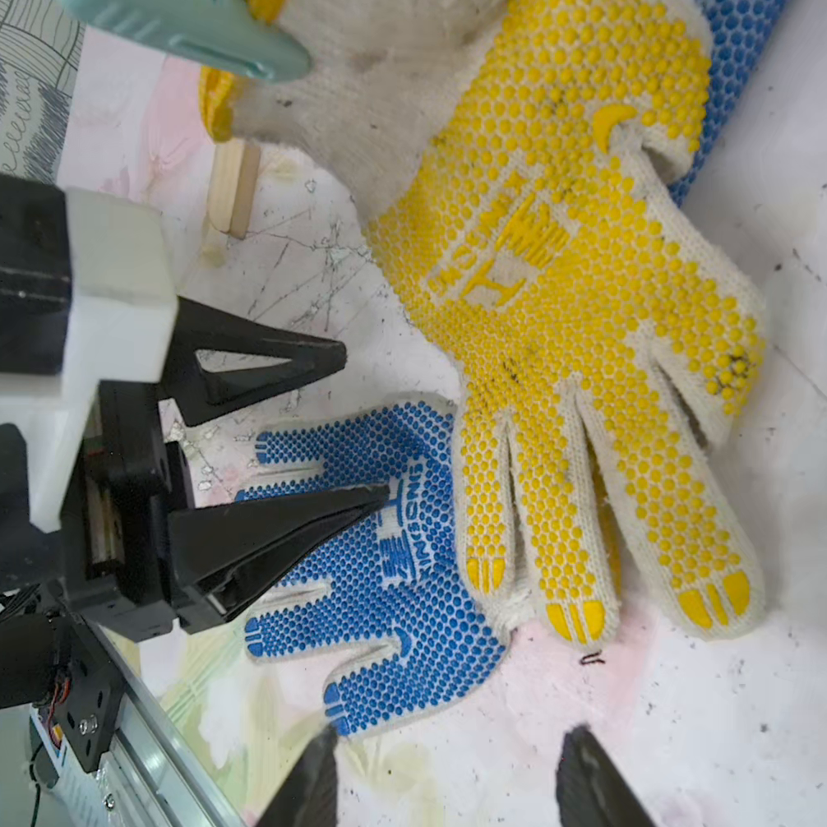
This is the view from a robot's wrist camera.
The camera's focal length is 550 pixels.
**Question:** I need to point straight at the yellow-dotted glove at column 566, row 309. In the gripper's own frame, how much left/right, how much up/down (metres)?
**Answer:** Right 0.039 m, then up 0.045 m.

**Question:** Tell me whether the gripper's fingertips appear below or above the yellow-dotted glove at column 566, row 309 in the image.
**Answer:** Below.

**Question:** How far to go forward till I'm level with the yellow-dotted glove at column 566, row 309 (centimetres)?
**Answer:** ~11.9 cm.

